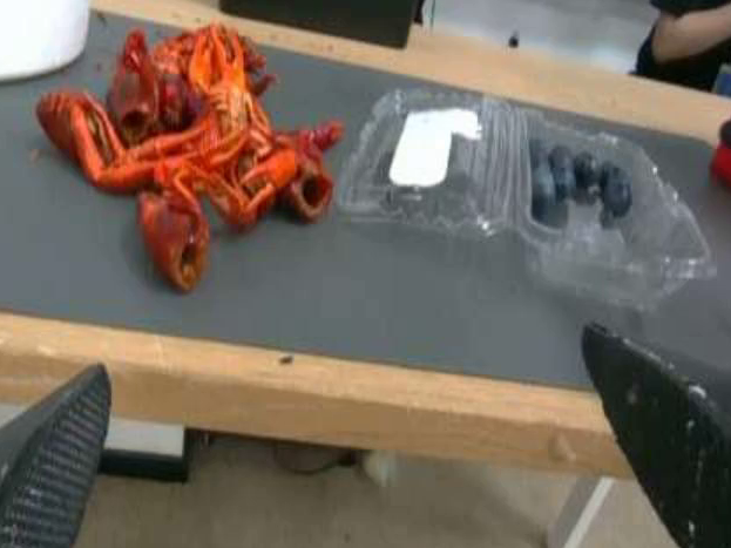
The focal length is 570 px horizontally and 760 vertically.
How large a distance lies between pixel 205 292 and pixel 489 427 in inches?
5.18

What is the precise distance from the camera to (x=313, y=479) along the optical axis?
1.222m

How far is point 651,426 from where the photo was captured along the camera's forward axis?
101 millimetres

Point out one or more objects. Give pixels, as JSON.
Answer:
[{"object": "clear takeout container", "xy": [610, 208]}]

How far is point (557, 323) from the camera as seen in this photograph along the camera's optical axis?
0.312 m

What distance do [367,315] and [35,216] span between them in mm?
165

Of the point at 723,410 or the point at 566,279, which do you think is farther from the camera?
the point at 566,279

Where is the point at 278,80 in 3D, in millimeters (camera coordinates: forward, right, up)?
(501, -78, 127)

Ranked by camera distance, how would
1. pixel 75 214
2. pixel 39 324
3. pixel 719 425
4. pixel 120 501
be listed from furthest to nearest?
pixel 120 501 → pixel 75 214 → pixel 39 324 → pixel 719 425

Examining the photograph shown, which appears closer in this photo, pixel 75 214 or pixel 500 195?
pixel 75 214

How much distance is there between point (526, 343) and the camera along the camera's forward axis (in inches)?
11.46

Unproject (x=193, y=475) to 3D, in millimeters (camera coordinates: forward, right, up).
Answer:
(1139, -362, -317)

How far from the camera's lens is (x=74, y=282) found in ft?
0.761

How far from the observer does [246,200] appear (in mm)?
285

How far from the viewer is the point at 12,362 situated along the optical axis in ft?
0.654

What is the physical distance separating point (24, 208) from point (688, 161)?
614mm

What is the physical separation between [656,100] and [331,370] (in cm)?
74.8

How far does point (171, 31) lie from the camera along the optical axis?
532mm
